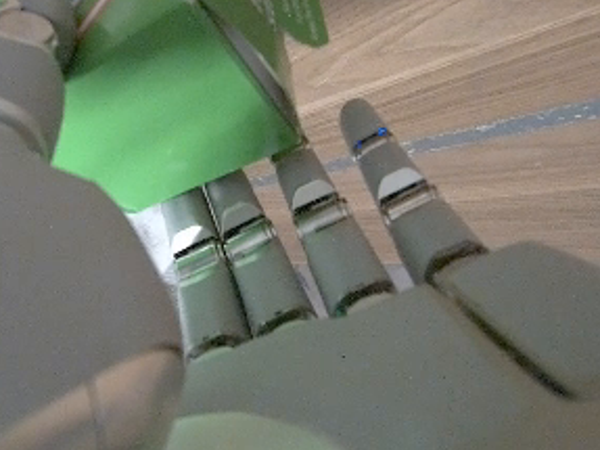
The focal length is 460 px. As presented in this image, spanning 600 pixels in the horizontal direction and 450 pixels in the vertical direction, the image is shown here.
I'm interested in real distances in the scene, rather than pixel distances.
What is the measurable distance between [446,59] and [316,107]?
100 millimetres

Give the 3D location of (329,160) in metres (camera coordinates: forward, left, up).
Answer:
(0.425, -0.023, 0.054)

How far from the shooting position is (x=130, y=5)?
97 millimetres

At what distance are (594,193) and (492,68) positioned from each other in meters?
0.163

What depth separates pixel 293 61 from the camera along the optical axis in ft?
1.013

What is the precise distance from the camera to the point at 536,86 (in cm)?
29.5

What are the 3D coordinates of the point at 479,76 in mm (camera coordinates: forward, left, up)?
(294, -103, 81)

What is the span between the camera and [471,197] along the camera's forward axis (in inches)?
17.23

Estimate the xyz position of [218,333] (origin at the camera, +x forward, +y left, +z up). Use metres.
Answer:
(0.116, 0.021, -0.025)

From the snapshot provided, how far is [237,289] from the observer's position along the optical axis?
128 millimetres

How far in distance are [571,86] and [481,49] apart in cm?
5.8

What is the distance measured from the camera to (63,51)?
0.316 ft

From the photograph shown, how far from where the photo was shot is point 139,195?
14.1 centimetres

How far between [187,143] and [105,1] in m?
0.038

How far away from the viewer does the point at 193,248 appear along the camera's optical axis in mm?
136

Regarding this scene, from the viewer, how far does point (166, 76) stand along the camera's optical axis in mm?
104

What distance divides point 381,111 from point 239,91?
0.246m

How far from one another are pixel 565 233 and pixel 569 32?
0.252m
